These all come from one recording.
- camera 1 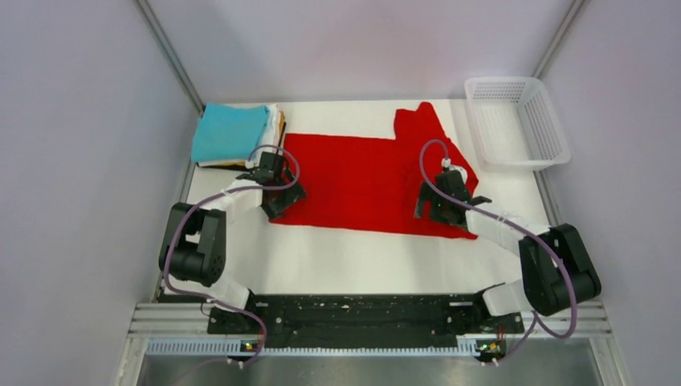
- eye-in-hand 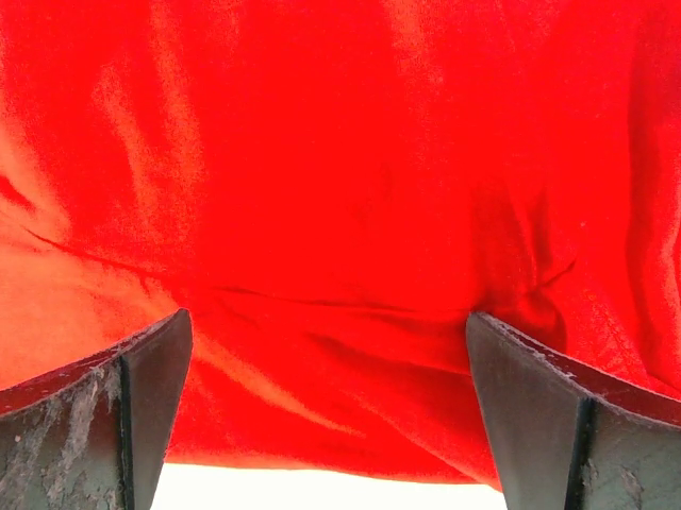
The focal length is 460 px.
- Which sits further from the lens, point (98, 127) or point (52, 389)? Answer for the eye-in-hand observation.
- Point (98, 127).
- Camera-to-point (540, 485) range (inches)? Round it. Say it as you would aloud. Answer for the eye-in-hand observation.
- Four inches.
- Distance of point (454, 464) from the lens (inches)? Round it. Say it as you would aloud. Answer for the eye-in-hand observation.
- Six inches.
